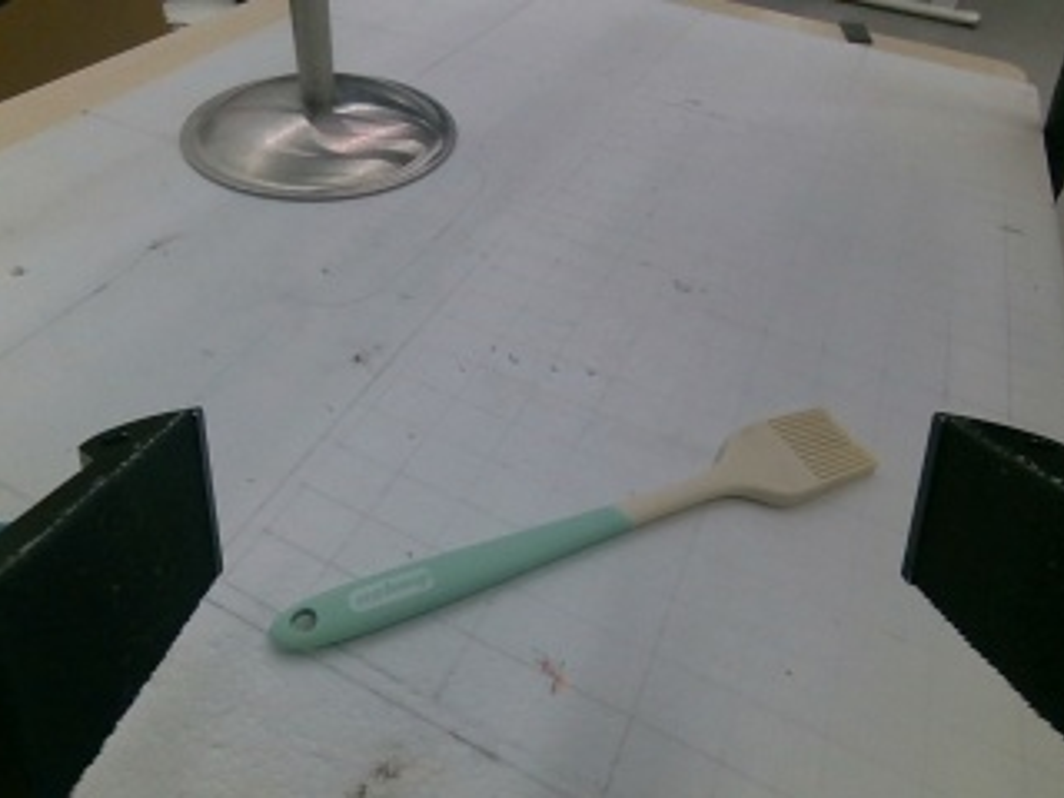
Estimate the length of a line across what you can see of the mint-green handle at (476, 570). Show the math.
Physical size: about 11.2 cm
Endpoints: (270, 635), (632, 522)
Size in pixels = sqrt((632 - 270)^2 + (635 - 522)^2) = 379 px
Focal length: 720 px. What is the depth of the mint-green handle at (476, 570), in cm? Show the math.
Depth = focal length * physical size / size in pixels = 720 * 11.2 / 379 = 21.3 cm
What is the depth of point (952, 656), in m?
0.20
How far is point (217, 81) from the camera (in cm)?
43.8
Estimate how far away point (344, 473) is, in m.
0.24
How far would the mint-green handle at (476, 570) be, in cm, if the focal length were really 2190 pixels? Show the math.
Depth = focal length * physical size / size in pixels = 2190 * 11.2 / 379 = 64.7 cm
